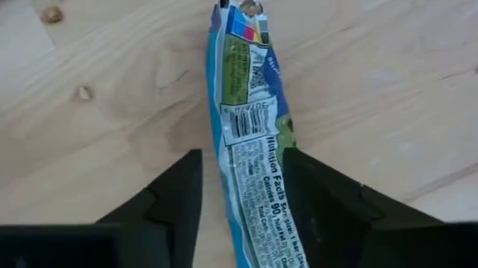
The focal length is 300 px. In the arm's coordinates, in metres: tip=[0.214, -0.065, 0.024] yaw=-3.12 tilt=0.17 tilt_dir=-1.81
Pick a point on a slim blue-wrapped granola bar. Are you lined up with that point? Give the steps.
Slim blue-wrapped granola bar: pixel (250, 117)
Spot straight below the gripper: (240, 157)
Offset right in the picture ≈ 0.003 m
Offset up in the picture ≈ 0.014 m
Picture right, in the arm's axes = (cos(yaw), sin(yaw)) = (cos(-3.12), sin(-3.12)) = (-1.000, -0.022)
Picture up, in the arm's axes = (-sin(yaw), cos(yaw)) = (0.022, -1.000)
Move = offset right × picture right + offset up × picture up = 0.003 × (-1.000, -0.022) + 0.014 × (0.022, -1.000) = (-0.003, -0.014) m
Goal = tip + move = (0.214, -0.065) + (-0.003, -0.014) = (0.211, -0.079) m
Distance to move = √((-0.003)² + (-0.014)²) = 0.014 m
Lined up (within 0.02 m)? 0.014 < 0.02, so yes
